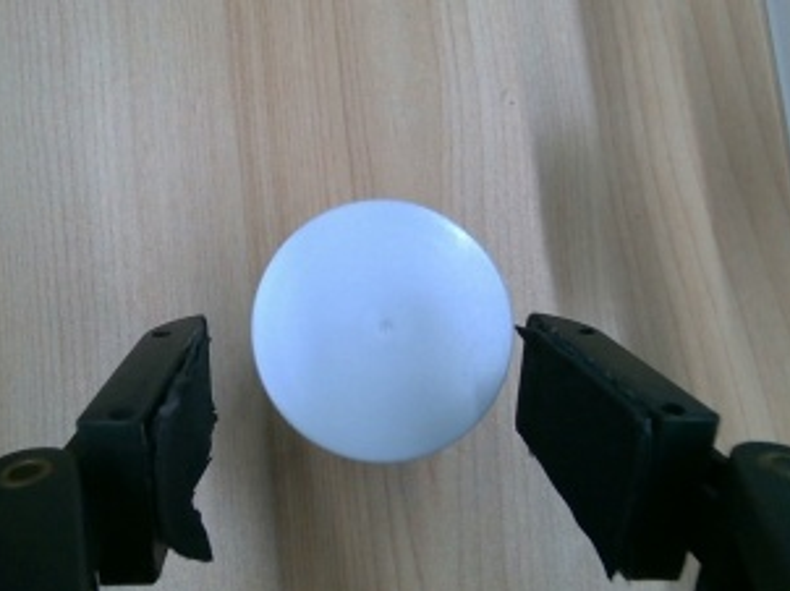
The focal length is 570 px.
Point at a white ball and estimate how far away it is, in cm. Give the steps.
Location: (383, 307)
Opposite edges: (381, 200), (381, 461)
Size in pixels = 461 − 200 = 261 px
Actual size ≈ 4.0 cm
Depth = focal length × actual size ÷ size in pixels = 570 × 4.0 ÷ 261 = 8.7 cm
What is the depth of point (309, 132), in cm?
14.5
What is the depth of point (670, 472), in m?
0.068
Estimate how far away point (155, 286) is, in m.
0.140
